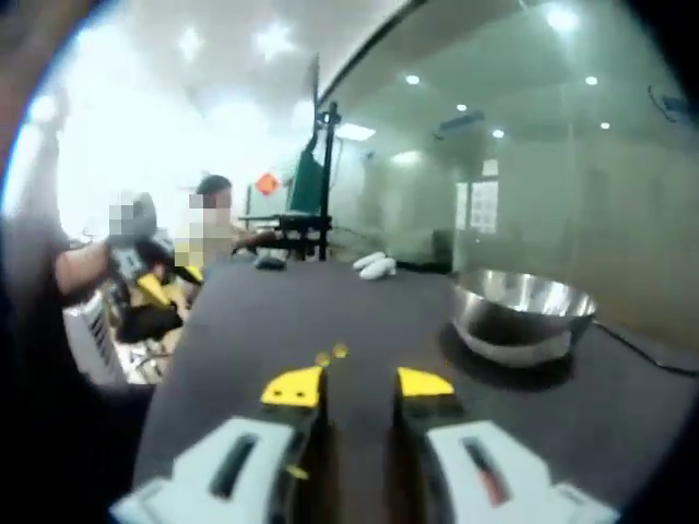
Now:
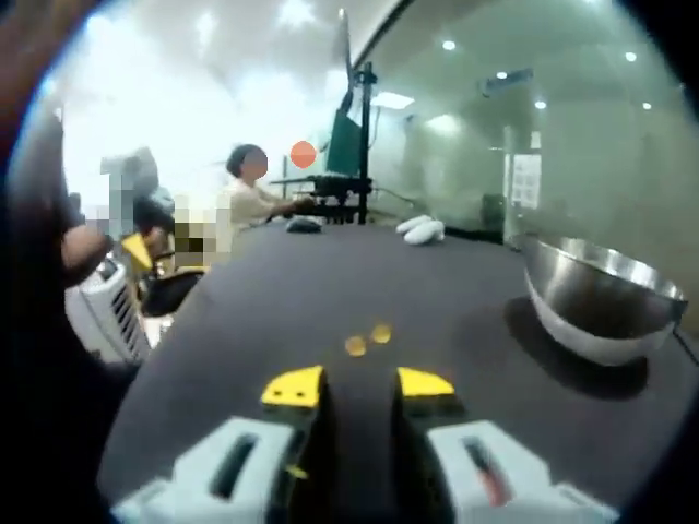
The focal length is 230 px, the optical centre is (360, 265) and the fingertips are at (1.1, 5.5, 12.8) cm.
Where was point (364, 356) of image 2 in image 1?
[329, 367]
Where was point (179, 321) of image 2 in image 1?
[180, 341]
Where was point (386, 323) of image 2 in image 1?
[343, 342]
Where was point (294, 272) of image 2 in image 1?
[268, 305]
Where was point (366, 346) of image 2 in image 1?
[330, 359]
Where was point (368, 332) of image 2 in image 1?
[330, 348]
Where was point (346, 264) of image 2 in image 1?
[310, 298]
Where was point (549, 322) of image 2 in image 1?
[469, 342]
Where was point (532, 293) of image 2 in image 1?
[456, 319]
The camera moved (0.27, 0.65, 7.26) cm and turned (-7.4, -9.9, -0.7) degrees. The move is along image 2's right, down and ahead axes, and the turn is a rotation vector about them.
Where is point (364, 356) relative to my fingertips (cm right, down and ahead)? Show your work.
Same point in image 1: (329, 367)
Lens distortion: too large to triangulate
Depth by eye ~ 15.9 cm
Right of the camera ~ 0.3 cm
Down from the camera ~ 6.7 cm
From the fingertips = (right, down, depth) - fingertips = (0.3, 6.7, 15.9) - (1.1, 5.5, 12.8) = (-0.8, 1.2, 3.1) cm
Between the fingers? no
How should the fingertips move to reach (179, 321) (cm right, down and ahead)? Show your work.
Same point in image 1: (180, 341)
Lens distortion: too large to triangulate
Depth by eye ~ 17.1 cm
Right of the camera ~ -18.0 cm
Down from the camera ~ 5.6 cm
From the fingertips = (right, down, depth) - fingertips = (-18.0, 5.6, 17.1) - (1.1, 5.5, 12.8) = (-19.1, 0.1, 4.3) cm
Between the fingers? no
